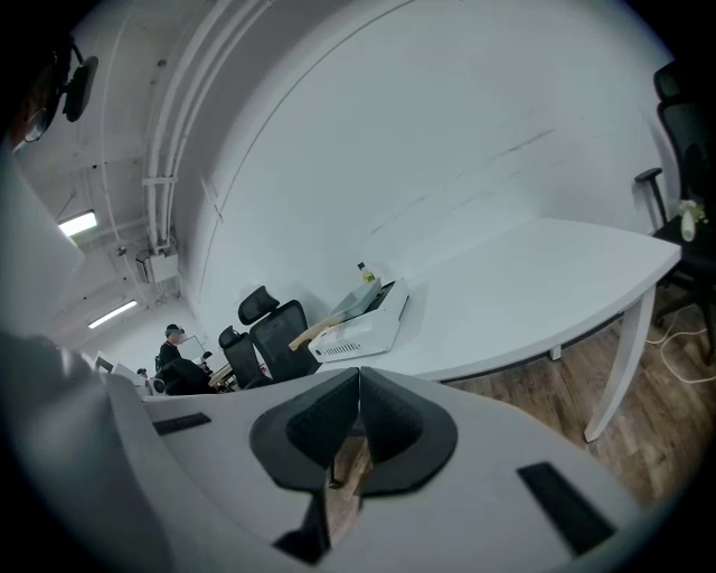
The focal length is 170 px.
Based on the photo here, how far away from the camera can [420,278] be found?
0.766m

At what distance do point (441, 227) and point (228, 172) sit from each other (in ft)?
6.002

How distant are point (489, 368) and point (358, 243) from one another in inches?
32.43

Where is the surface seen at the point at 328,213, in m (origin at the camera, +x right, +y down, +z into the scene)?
(-0.183, -0.410, 0.929)

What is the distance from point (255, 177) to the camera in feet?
3.458

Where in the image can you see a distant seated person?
(172, 337)

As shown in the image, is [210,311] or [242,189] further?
[210,311]

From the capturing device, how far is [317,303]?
124.2cm

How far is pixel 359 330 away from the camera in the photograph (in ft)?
1.299

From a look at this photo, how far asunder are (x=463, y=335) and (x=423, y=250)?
57.9 cm

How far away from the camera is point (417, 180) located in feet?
2.244

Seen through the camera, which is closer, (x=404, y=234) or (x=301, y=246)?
(x=404, y=234)

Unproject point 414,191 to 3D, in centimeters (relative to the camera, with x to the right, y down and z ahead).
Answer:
(25.5, -42.7, 70.9)

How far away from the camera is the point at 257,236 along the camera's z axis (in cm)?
126.7

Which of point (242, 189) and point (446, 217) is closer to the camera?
point (446, 217)

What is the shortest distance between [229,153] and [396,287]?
184.9 cm

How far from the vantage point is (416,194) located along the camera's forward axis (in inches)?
27.88

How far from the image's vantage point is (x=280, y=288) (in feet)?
4.504
